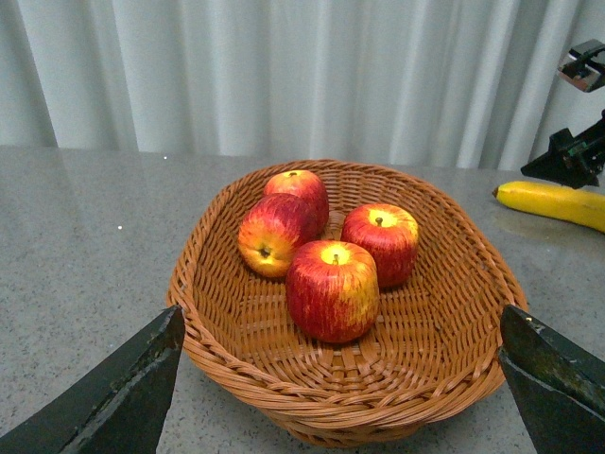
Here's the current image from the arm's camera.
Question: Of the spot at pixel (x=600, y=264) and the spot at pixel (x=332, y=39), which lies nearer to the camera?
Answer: the spot at pixel (x=600, y=264)

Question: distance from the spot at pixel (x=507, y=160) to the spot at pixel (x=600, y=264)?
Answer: ~30.6 centimeters

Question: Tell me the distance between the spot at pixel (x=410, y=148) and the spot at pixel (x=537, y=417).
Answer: ~61.9 centimeters

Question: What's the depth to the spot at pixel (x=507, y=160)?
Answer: ~65.9 centimeters

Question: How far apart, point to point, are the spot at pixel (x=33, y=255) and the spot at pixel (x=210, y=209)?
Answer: ~20.0 centimeters

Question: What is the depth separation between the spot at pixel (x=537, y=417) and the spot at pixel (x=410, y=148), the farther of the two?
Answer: ~57.3 centimeters

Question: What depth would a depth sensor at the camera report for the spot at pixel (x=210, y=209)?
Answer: ~34.5 centimeters

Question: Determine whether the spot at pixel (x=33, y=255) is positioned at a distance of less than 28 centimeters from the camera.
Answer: no

